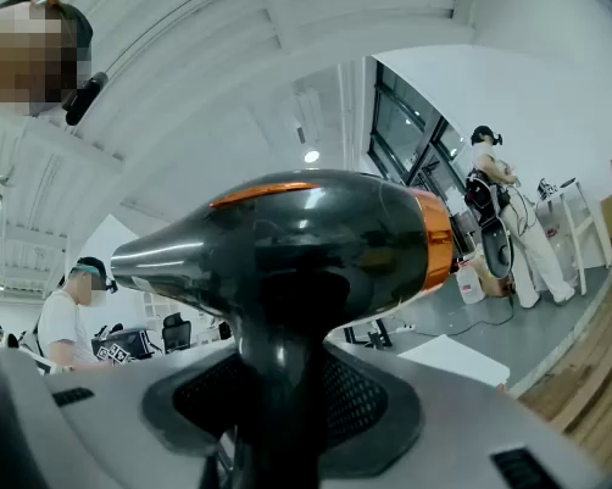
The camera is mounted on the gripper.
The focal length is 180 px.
Is distance camera to the surface at [252, 143] smaller than 3.3 m?

no

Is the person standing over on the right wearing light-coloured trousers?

Yes, their trousers are light-coloured.

Between the hair dryer at [306, 249] and the surface at [373, 140], how far is it? (Unit: metres) Roughly is fine. Just the number.

6.6

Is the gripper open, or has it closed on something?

It looks closed around the handle of the hair dryer.

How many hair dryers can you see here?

Just one.

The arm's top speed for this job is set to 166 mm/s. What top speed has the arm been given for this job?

The arm's top speed is set to 166 mm/s.

